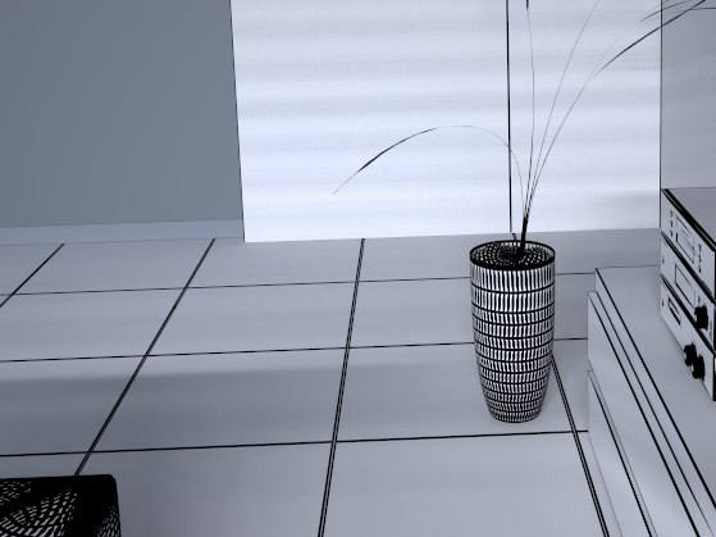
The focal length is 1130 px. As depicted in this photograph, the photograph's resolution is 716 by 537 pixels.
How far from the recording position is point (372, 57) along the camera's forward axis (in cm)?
433

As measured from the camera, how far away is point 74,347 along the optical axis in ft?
11.9

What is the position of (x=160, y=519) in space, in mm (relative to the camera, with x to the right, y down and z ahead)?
(-426, 541, 2634)

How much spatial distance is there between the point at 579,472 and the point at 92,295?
2.03m

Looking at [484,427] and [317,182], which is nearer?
[484,427]

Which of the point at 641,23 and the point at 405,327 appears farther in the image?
the point at 641,23

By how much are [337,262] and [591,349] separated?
176cm

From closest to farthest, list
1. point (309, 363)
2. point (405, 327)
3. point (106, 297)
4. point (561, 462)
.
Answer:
1. point (561, 462)
2. point (309, 363)
3. point (405, 327)
4. point (106, 297)

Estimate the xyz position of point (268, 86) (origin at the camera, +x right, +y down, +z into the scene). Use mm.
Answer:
(-351, -706, 4391)

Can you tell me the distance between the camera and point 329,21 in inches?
169

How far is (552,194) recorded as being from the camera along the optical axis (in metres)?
4.47

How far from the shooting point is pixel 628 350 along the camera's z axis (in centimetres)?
230

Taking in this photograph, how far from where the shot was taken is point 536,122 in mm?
4385

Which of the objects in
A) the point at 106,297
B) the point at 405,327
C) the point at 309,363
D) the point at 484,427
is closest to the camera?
the point at 484,427

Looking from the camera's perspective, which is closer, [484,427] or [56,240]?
[484,427]

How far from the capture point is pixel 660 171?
4.43 meters

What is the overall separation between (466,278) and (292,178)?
89cm

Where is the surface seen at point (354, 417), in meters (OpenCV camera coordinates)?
(-0.01, 0.38, 3.05)

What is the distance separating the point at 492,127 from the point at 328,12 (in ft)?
2.57

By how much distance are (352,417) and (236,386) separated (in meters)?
0.40

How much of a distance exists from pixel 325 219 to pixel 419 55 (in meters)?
0.76

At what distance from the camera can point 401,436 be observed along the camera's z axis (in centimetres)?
293

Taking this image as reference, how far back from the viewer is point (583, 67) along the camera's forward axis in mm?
4308
